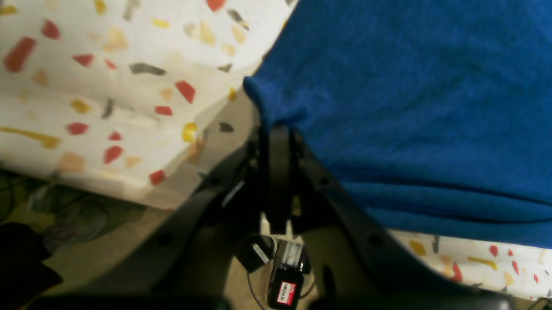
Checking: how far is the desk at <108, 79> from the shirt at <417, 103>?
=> 0.191 m
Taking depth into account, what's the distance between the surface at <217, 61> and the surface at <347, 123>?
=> 0.091 m
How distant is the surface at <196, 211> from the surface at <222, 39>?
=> 0.126 m
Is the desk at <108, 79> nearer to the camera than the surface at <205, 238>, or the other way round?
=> The surface at <205, 238>
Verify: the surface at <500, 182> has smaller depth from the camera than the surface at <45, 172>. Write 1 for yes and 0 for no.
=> 0
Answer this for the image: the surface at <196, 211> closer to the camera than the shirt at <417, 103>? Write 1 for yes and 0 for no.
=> 1
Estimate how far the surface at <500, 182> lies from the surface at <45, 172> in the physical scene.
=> 0.281 m
